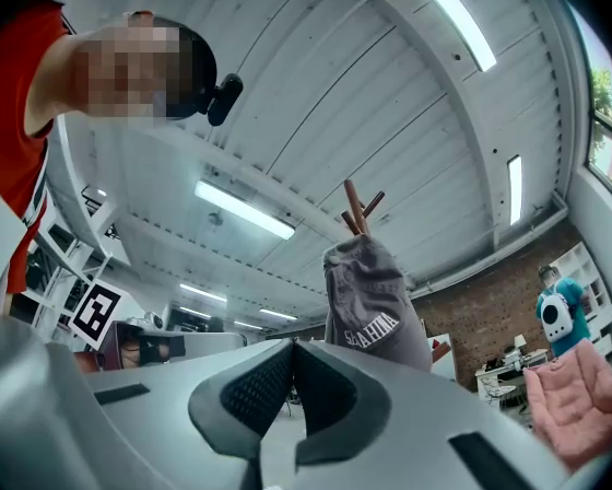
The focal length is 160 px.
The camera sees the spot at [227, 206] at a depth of 1.62 m.
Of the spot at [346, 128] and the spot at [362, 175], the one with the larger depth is the spot at [362, 175].
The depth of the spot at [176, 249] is 2.86 m.
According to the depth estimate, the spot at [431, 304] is 2.92 m from the camera.
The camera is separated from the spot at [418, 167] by 1.55 m.
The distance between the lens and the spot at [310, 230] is 2.39 m.
